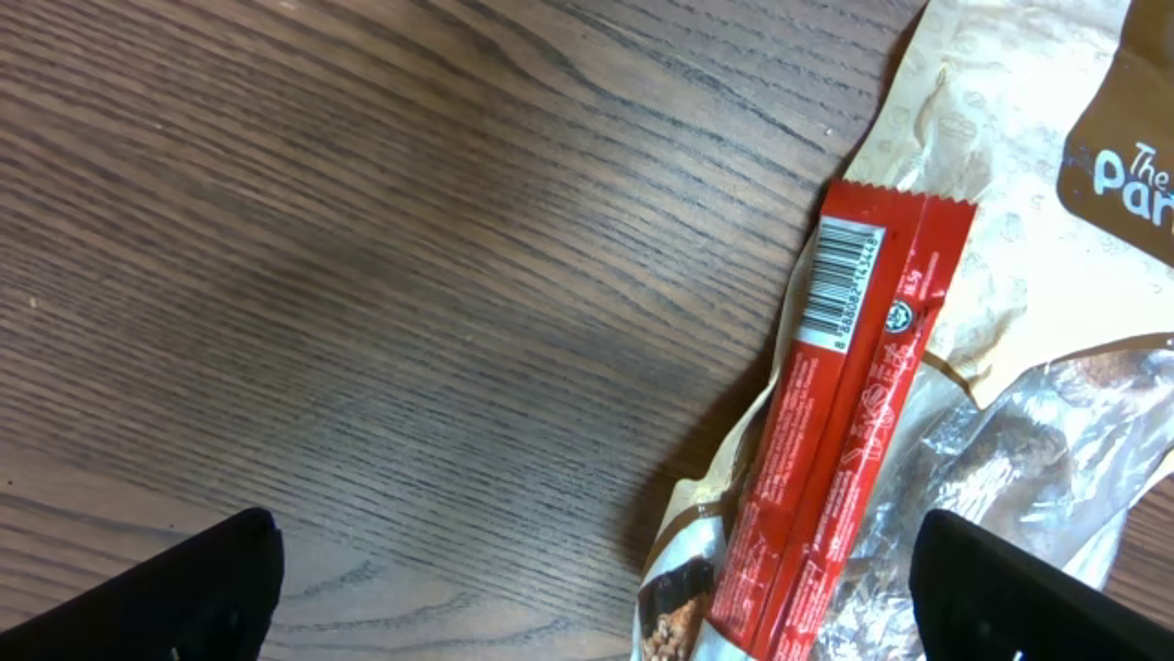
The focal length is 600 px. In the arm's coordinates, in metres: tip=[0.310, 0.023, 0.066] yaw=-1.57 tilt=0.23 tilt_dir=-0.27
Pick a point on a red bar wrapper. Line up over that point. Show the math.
Red bar wrapper: at (874, 219)
Going straight down, the gripper lands at: (569, 389)
Gap right in the picture ≈ 0.074 m
Gap up in the picture ≈ 0.049 m
Picture right, in the arm's axes = (cos(yaw), sin(yaw)) = (cos(-1.57), sin(-1.57)) = (0.001, -1.000)
Picture up, in the arm's axes = (-sin(yaw), cos(yaw)) = (1.000, 0.001)
Move = gap right × picture right + gap up × picture up = 0.074 × (0.001, -1.000) + 0.049 × (1.000, 0.001) = (0.049, -0.074) m
Target = tip + move = (0.310, 0.023) + (0.049, -0.074) = (0.359, -0.051) m
Distance to move = √(0.049² + (-0.074)²) = 0.089 m
Already lined up (within 0.02 m)? 0.089 ≥ 0.02, so no
